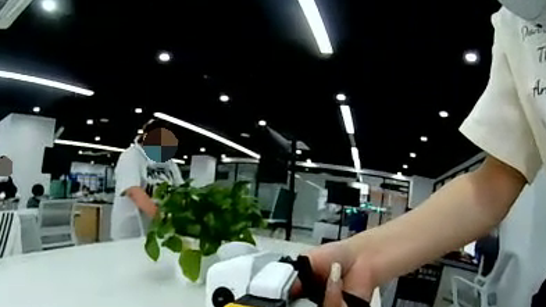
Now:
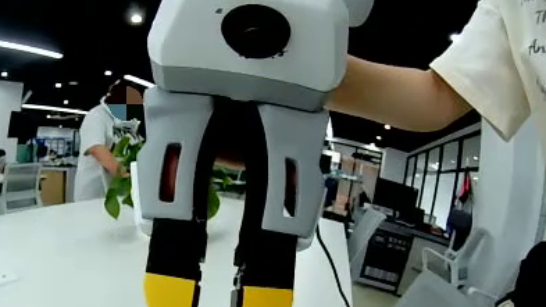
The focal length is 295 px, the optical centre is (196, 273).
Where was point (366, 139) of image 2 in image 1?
[392, 169]
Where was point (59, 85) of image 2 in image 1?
[90, 122]
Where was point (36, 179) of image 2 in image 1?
[71, 215]
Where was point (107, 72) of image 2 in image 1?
[138, 110]
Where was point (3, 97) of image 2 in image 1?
[36, 132]
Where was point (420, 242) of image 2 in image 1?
[449, 271]
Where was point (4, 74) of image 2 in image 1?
[37, 109]
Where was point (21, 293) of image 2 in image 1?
out of view
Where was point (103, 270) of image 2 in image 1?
out of view
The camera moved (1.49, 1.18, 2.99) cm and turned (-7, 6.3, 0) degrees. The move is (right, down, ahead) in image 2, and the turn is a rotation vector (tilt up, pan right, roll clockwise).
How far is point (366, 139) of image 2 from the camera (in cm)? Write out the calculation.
In image 1: (392, 169)
Lens distortion: too large to triangulate
Depth ≈ 485.2 cm
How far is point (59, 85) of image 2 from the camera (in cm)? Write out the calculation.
In image 1: (90, 122)
Lens distortion: too large to triangulate
Depth ≈ 418.4 cm
